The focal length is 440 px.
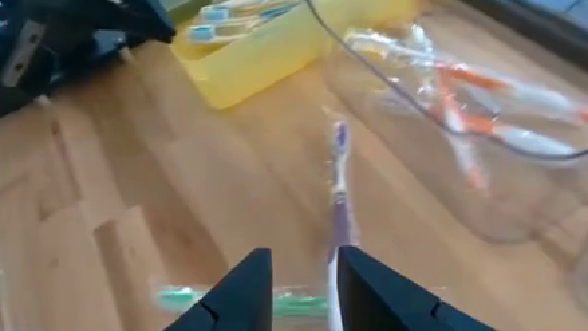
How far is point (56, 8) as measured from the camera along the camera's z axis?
24.3 cm

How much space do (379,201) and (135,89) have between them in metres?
0.288

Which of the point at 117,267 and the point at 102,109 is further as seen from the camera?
the point at 102,109

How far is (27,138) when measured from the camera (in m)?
0.441

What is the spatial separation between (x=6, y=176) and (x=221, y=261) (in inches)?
10.22

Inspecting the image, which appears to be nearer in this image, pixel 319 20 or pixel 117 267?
pixel 117 267

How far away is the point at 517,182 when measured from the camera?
0.306 metres

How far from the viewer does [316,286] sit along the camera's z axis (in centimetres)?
28.8

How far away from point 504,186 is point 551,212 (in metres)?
0.032

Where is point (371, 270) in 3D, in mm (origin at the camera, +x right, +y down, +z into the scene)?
(16, 21, 89)

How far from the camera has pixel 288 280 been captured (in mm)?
295

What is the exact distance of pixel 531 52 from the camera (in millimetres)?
379

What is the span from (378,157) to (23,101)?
1.308 feet

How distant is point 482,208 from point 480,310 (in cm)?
7.1

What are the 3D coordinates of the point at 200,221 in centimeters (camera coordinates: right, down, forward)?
(-7.4, 4.5, 33.8)

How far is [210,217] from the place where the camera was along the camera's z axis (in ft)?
1.112

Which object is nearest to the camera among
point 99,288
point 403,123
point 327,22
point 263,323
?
point 263,323

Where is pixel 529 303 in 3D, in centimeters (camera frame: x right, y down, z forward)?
(13.9, 8.2, 25.9)

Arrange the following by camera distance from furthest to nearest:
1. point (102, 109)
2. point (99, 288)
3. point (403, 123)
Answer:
point (102, 109)
point (403, 123)
point (99, 288)

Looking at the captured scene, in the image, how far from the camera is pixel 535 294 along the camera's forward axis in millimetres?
262

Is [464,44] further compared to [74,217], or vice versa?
[464,44]

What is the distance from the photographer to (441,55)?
39.7cm

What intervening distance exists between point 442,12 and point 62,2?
13.31 inches
